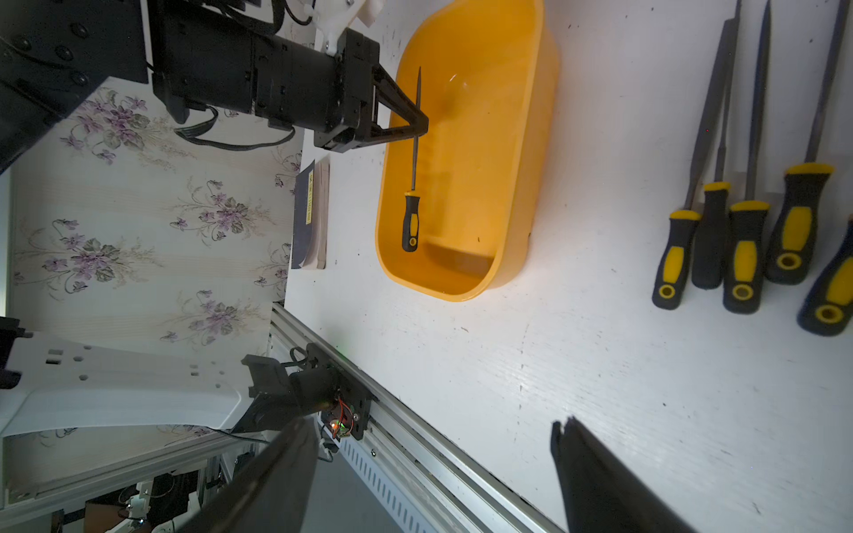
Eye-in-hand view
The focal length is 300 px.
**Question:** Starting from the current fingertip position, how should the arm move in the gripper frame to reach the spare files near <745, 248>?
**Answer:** I'd say 18.2 cm to the right, 1.9 cm up and 9.7 cm forward.

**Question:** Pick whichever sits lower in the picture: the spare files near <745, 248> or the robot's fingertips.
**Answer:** The robot's fingertips are lower in the picture.

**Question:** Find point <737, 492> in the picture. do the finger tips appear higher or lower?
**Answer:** In the picture, the finger tips appear higher than point <737, 492>.

